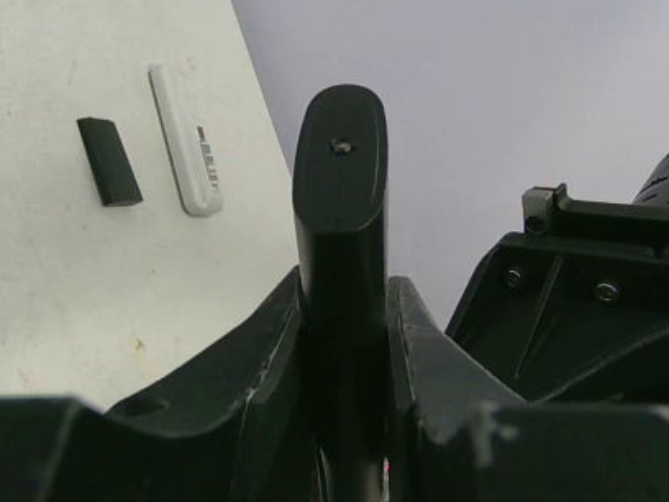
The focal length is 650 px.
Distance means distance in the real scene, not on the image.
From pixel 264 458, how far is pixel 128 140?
45.9cm

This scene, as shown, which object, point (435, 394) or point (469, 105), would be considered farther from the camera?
point (469, 105)

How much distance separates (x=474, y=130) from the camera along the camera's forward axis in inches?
31.38

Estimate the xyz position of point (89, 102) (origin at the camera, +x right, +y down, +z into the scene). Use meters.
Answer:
(-0.173, -0.105, 0.460)

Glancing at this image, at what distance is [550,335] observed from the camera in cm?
18.5

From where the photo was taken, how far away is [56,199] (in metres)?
0.401

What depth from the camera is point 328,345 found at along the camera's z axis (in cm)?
10.3

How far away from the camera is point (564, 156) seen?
78.1cm

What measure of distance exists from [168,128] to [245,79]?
24.7 centimetres

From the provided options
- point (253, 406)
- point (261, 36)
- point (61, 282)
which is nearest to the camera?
point (253, 406)

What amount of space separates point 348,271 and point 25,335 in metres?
0.310

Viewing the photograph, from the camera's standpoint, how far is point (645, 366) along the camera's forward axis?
16.7cm

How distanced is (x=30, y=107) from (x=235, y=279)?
0.820 ft

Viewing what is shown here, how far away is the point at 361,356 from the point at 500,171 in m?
0.735

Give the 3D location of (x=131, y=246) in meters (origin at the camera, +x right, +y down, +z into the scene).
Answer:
(-0.141, -0.003, 0.461)

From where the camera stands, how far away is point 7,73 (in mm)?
388

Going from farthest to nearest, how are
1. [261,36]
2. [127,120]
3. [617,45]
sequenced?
1. [261,36]
2. [617,45]
3. [127,120]

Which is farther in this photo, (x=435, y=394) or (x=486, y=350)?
(x=486, y=350)

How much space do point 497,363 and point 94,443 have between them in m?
0.157

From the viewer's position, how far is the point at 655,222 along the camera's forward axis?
0.190m

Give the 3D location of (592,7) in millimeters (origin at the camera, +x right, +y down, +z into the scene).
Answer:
(310, -292, 737)

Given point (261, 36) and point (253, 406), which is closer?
point (253, 406)

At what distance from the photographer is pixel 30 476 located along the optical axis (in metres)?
0.033
